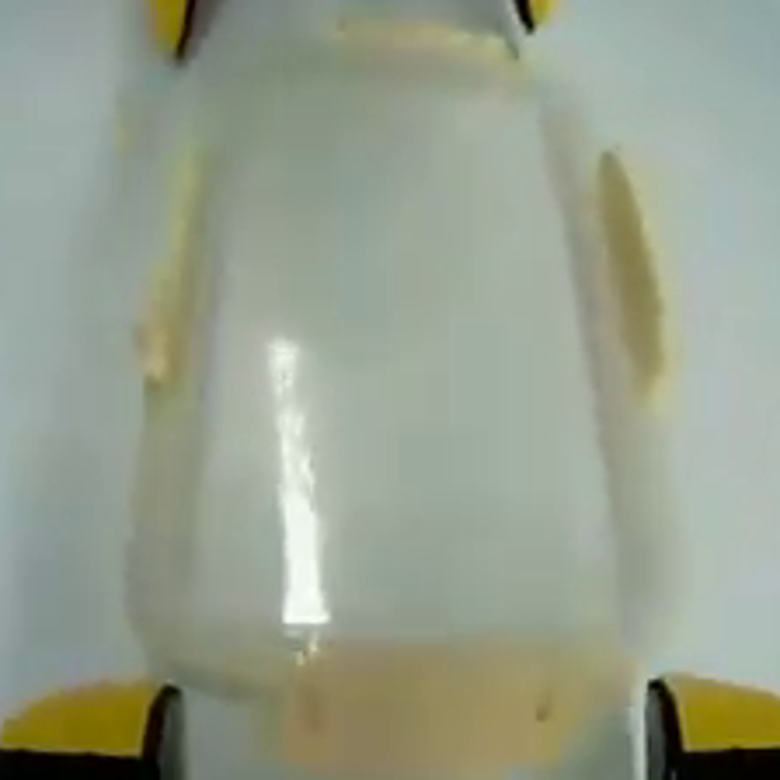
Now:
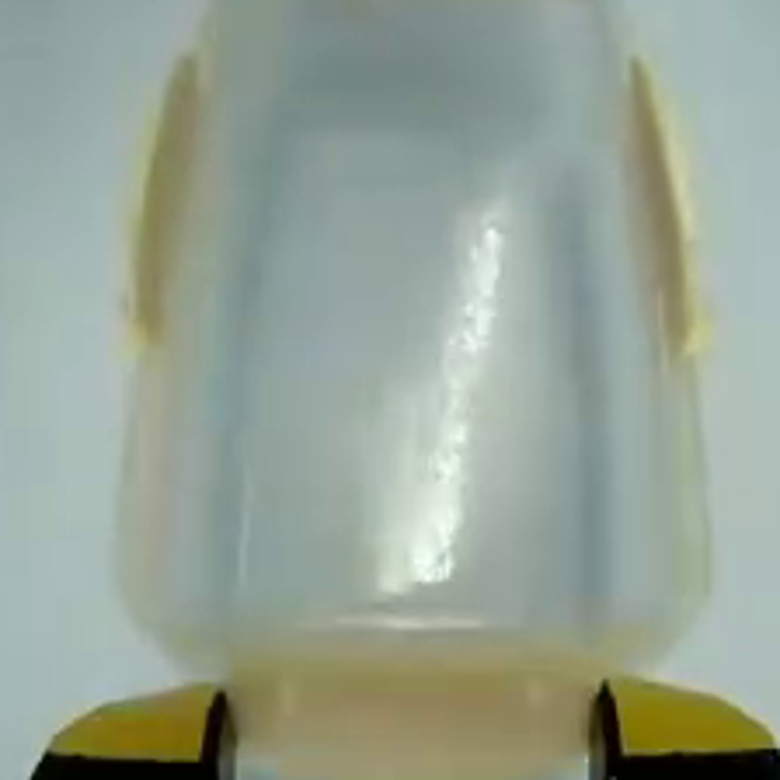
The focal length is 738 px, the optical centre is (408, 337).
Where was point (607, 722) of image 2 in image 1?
on the gripper
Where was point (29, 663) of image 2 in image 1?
out of view
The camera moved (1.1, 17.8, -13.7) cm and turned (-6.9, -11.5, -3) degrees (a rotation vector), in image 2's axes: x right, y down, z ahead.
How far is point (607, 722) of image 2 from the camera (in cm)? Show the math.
Match in image 1: it moves with the camera, so can't triangulate
Depth by eye ≈ 9.0 cm
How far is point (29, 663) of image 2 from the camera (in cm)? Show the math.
Match in image 1: out of view, so can't triangulate
Depth by eye ≈ 17.8 cm
